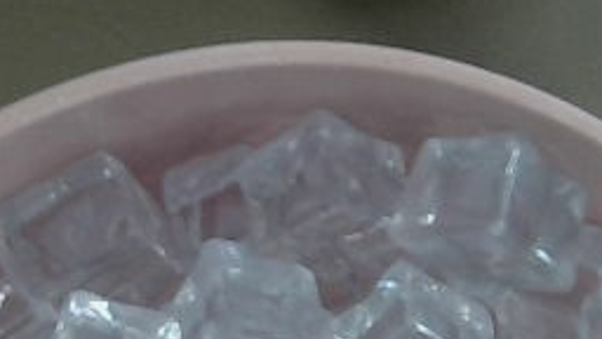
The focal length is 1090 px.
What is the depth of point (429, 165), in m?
0.182
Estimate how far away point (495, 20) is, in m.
0.268
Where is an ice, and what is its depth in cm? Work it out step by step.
Location: (487, 213)
Edges: (404, 195), (581, 220)
Apparent span = √((581 − 404)² + (220 − 195)²) = 179 px
Real span ≈ 2.9 cm
Depth = focal length × real span ÷ apparent span = 1090 × 2.9 ÷ 179 = 17.7 cm
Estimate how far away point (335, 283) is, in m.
0.194
